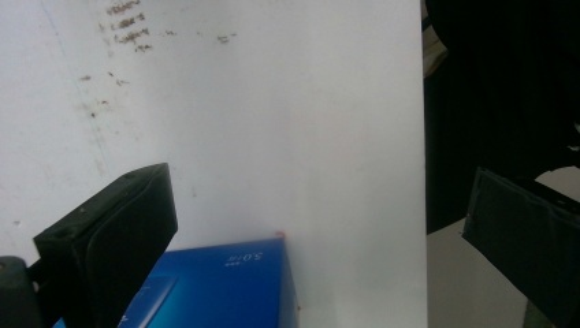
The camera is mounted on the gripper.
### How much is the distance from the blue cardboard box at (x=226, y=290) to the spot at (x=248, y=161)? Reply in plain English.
Looks like 11.1 cm.

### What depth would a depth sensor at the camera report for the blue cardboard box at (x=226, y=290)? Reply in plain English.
Approximately 23.6 cm.

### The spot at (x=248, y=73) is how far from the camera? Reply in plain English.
The spot at (x=248, y=73) sits about 25.3 cm away.

